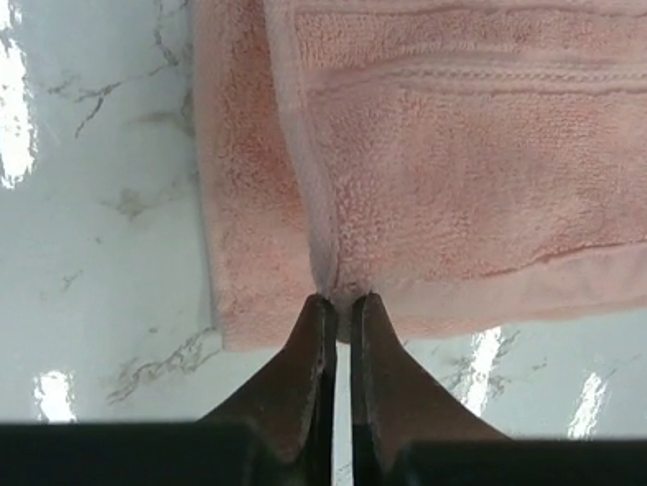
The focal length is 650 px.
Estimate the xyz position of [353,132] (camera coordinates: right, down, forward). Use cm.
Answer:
(0.7, -2.7, 16.0)

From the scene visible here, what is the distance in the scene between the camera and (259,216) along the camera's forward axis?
0.178 meters

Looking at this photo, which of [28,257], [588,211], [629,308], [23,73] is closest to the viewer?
[23,73]

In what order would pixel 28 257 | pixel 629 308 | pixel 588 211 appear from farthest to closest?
pixel 629 308, pixel 588 211, pixel 28 257

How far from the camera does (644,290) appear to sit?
0.219 m

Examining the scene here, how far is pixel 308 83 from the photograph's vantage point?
15.7cm

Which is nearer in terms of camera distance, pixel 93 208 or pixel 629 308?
pixel 93 208

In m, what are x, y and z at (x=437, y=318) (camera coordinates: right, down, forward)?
(0.035, 0.023, 0.196)

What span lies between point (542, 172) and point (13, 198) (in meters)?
0.142

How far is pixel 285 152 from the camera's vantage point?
169 mm

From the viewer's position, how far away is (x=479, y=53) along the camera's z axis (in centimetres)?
16.5

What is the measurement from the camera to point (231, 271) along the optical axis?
18.6 centimetres

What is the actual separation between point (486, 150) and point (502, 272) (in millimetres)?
38

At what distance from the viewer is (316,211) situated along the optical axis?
0.511 feet

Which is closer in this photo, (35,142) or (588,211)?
(35,142)

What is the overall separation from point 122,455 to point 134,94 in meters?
0.137

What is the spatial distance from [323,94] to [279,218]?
0.124 ft

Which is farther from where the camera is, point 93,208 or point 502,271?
point 502,271

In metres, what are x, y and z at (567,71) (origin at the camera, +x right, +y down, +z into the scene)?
(0.067, -0.047, 0.174)

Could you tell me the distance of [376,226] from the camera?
0.544ft

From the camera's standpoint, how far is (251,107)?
16.2 cm

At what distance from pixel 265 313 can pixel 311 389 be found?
105 mm

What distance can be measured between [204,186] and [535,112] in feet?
0.304
